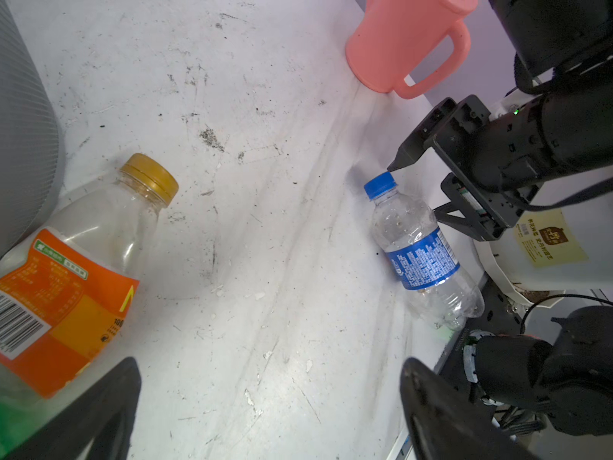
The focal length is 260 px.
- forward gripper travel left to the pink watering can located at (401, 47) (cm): 30.7
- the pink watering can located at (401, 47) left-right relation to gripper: right
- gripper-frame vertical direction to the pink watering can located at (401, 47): up
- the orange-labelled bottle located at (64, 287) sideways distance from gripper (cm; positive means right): -13.2
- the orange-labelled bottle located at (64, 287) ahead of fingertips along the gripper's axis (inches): 2.8
